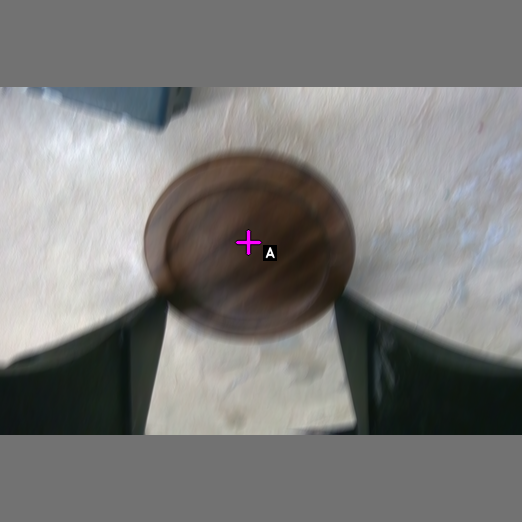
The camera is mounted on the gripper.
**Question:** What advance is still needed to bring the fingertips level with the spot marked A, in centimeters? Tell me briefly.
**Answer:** About 0.7 cm, forward only.

